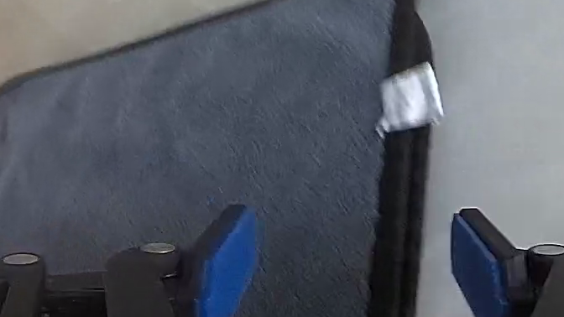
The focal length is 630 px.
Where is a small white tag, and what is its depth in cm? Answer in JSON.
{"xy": [409, 101], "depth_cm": 20.4}
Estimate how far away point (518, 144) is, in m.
0.193
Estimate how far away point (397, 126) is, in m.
0.201
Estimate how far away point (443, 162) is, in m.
0.202
